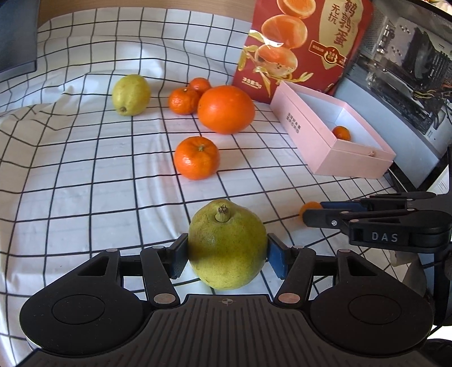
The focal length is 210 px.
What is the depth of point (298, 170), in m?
0.29
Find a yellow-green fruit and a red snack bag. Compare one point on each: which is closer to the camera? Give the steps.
Yellow-green fruit: pixel (226, 235), depth ≈ 11.3 cm
Red snack bag: pixel (303, 42), depth ≈ 31.8 cm
Depths: 11.3 < 31.8
Answer: yellow-green fruit
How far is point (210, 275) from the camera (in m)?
0.12
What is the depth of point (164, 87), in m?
0.33
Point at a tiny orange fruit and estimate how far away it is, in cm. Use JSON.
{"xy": [182, 100], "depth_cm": 28.7}
